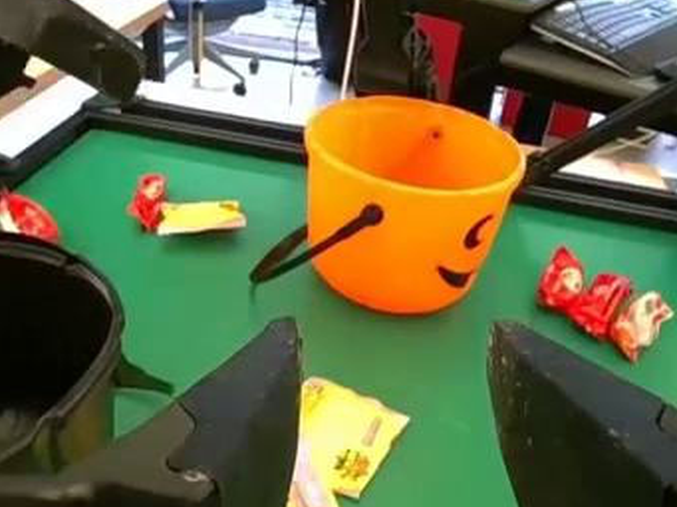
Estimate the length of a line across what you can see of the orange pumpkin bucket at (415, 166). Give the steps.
Actual size ≈ 14.9 cm
Edges: (309, 177), (489, 245)
Size in the image = √((489 - 309)² + (245 - 177)²) = 192 px
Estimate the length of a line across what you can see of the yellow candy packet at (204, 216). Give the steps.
Actual size ≈ 7.5 cm
Edges: (161, 219), (242, 215)
Size in the image = √((242 - 161)² + (219 - 215)²) = 81 px
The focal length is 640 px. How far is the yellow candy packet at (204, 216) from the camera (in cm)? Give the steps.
Distance = focal length · actual size / size in the image = 640 · 7.5 / 81 = 59.3 cm
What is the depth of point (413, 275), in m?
0.495
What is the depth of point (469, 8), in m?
0.998
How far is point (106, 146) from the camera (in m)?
0.740
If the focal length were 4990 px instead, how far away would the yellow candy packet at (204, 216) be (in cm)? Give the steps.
Distance = focal length · actual size / size in the image = 4990 · 7.5 / 81 = 462.0 cm
